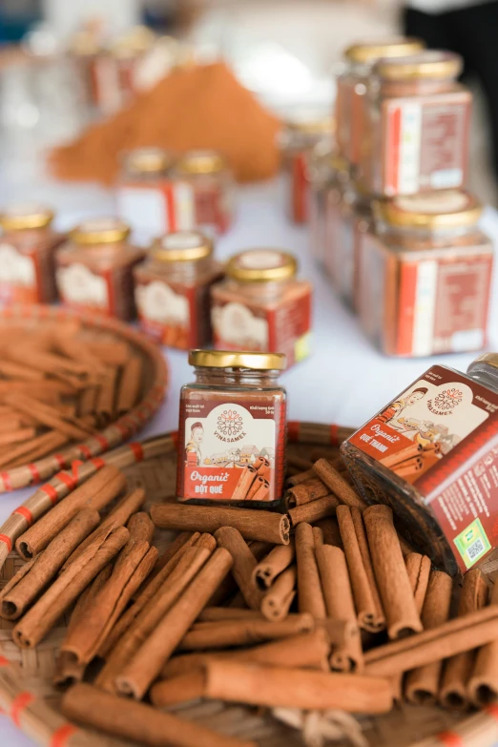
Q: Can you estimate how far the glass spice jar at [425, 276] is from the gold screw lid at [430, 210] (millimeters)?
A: approximately 42 millimetres
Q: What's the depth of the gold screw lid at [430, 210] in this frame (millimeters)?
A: approximately 698 millimetres
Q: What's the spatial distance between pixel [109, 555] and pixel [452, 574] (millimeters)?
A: approximately 158 millimetres
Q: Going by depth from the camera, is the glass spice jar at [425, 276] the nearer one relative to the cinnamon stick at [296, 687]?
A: no
